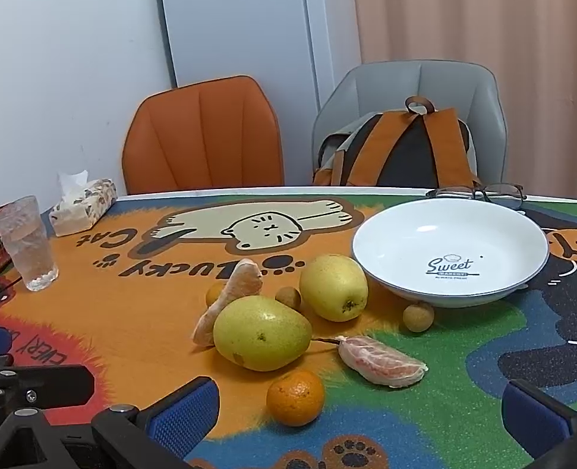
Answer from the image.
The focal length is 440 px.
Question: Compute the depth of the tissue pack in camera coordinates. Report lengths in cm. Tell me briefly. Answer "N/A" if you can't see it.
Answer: Around 76.2 cm.

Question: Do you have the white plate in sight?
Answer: yes

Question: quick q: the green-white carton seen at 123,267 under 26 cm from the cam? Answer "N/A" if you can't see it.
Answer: N/A

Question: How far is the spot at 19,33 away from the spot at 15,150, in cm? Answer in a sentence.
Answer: The distance is about 28.8 cm.

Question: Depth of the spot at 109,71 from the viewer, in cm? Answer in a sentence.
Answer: The depth is 115.6 cm.

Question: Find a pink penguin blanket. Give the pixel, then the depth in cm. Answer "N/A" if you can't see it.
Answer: N/A

